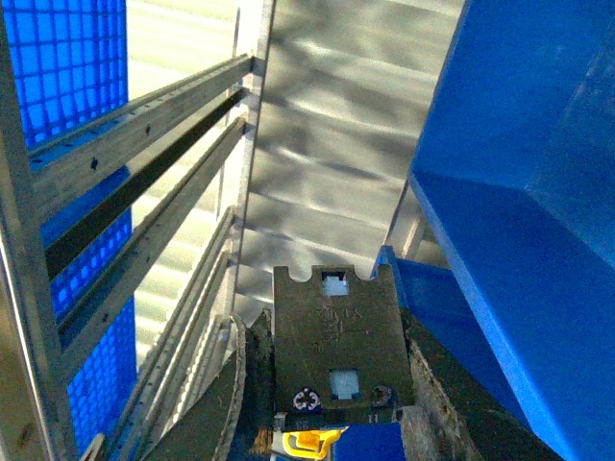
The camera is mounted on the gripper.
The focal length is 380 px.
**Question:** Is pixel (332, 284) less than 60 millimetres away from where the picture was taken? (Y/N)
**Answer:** N

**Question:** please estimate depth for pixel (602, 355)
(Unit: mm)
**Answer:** approximately 231 millimetres

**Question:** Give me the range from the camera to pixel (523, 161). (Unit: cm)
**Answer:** approximately 46.7 centimetres

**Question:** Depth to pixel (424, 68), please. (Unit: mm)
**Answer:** approximately 883 millimetres

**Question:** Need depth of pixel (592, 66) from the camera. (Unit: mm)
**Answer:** approximately 414 millimetres

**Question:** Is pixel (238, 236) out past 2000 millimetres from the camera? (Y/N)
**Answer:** N

